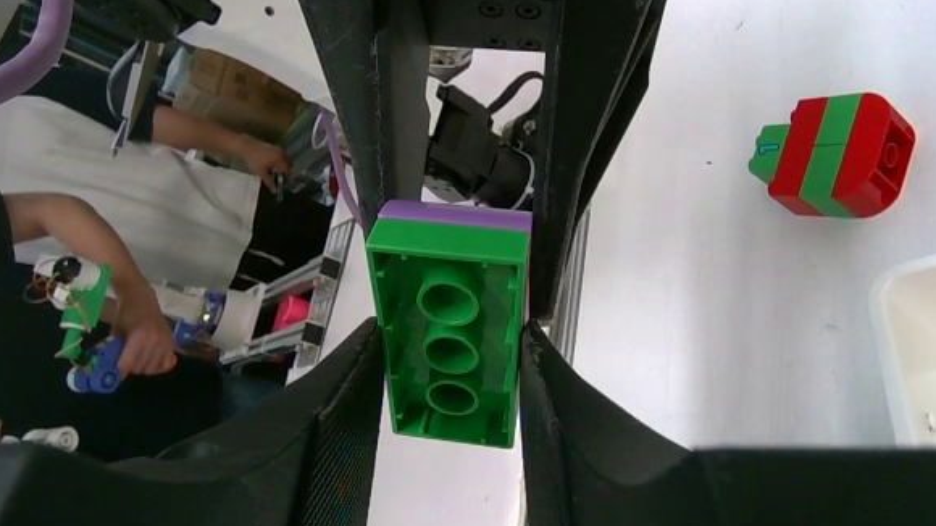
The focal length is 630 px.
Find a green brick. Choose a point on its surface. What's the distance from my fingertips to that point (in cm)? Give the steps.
Where the fingertips would meet: at (454, 331), depth: about 14.9 cm
Green brick: at (451, 291), depth: about 13.5 cm
Ahead = object depth - fingertip depth = 13.5 - 14.9 = -1.4 cm
Right of the fingertips: about 0.0 cm
Down from the fingertips: about -1.0 cm
Total distance = sqrt(ahead^2 + right^2 + down^2) = sqrt((-1.4)^2 + 0.0^2 + (-1.0)^2) = 1.7 cm
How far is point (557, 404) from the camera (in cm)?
9.4
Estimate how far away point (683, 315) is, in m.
0.435
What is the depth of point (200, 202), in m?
1.369
